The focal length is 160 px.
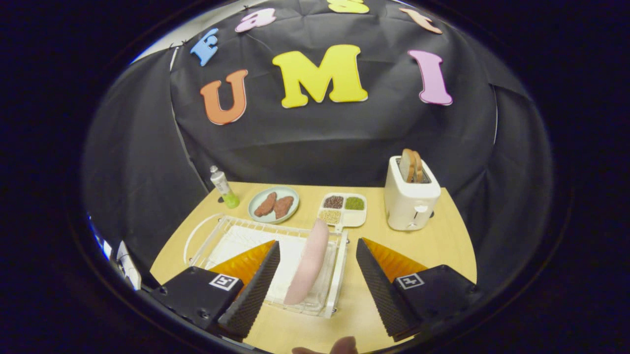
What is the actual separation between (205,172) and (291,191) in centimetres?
62.9

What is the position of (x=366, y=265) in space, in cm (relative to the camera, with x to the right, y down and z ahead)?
(3.8, 7.9, 10.8)

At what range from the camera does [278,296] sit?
260mm

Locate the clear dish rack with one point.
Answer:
(339, 265)

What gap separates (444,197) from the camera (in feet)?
1.591

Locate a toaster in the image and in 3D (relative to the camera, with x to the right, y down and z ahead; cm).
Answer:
(411, 199), at (21.8, 4.9, 33.1)

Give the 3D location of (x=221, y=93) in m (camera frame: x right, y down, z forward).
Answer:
(-0.460, -0.476, 0.518)

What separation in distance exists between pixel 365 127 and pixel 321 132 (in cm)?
17.8

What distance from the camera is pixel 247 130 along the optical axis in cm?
63.4

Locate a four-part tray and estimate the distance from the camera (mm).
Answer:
(343, 209), 513 mm

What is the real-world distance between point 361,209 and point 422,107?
0.515 m

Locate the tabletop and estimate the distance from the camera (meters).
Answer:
(443, 246), 0.312 meters

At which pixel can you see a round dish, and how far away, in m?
[273,204], 0.565 m

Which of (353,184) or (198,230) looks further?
(353,184)

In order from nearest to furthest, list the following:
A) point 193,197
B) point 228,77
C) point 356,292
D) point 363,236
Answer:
point 356,292
point 363,236
point 228,77
point 193,197

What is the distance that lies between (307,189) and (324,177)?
4.60 inches

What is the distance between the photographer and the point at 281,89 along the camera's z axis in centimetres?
50.6

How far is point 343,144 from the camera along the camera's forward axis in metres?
0.616

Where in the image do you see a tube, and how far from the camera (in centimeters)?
(223, 187), 51.7 centimeters

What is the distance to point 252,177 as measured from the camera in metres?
0.799

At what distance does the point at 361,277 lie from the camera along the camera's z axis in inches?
11.71

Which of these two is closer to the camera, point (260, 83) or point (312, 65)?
point (312, 65)

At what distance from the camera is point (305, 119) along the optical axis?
575mm
